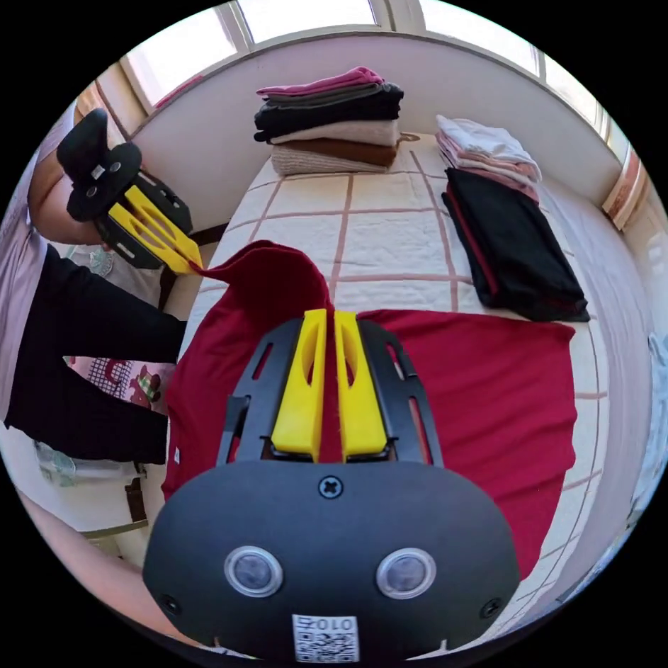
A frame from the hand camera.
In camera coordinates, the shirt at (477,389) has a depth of 235 millimetres.
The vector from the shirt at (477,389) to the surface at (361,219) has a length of 391 millimetres.
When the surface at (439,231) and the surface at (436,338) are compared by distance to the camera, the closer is the surface at (436,338).
